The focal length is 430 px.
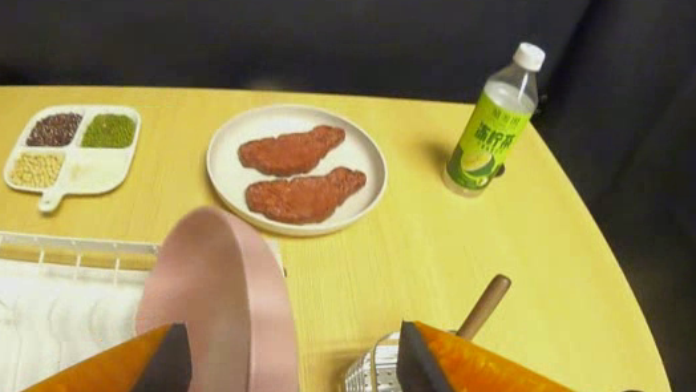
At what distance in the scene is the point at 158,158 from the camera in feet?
1.599

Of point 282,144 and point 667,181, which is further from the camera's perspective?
point 667,181

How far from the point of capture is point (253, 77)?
2.172 ft

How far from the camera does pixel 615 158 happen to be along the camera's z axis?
815 millimetres

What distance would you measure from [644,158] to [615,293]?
0.462m

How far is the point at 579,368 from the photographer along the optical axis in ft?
1.261

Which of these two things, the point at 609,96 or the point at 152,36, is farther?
the point at 609,96

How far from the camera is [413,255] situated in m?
0.458

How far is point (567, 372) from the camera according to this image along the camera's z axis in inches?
14.98

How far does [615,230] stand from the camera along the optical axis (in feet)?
2.781

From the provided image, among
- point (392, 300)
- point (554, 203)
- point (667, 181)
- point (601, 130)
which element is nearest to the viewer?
point (392, 300)

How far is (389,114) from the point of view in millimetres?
617

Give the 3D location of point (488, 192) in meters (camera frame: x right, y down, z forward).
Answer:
(0.180, -0.003, 0.539)

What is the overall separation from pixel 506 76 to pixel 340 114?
250 mm

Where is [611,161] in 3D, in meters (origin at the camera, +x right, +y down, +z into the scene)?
(0.580, -0.070, 0.826)

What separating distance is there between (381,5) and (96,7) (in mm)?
430

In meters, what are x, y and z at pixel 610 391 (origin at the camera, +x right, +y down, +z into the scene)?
(0.292, 0.251, 0.366)

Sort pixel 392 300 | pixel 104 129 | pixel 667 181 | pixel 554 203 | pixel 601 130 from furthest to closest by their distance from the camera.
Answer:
pixel 601 130, pixel 667 181, pixel 554 203, pixel 104 129, pixel 392 300

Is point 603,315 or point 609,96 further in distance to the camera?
point 609,96

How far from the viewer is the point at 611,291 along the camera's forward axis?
457mm

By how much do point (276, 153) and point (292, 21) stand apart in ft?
0.840

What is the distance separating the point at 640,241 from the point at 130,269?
0.941 meters

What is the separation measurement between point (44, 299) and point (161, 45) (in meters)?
0.444
